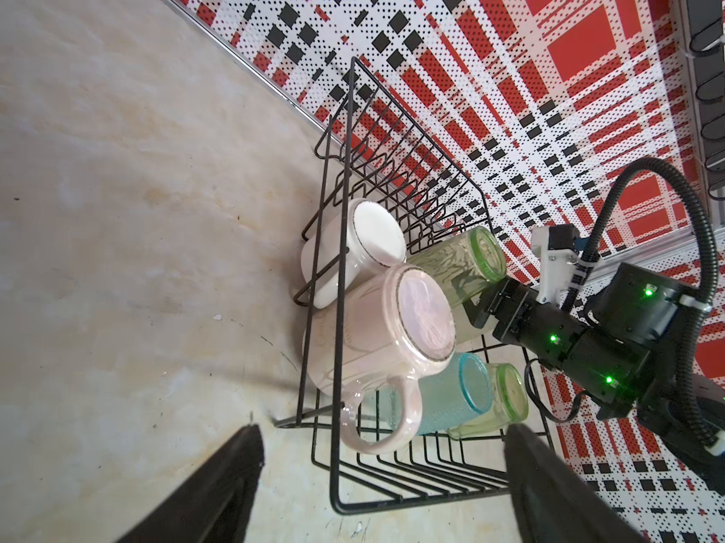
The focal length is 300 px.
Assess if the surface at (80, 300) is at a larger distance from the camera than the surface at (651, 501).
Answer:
no
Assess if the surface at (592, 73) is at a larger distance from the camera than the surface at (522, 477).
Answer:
yes
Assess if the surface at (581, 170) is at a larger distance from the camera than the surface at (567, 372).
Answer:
yes
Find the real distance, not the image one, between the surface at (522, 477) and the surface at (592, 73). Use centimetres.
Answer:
57.8
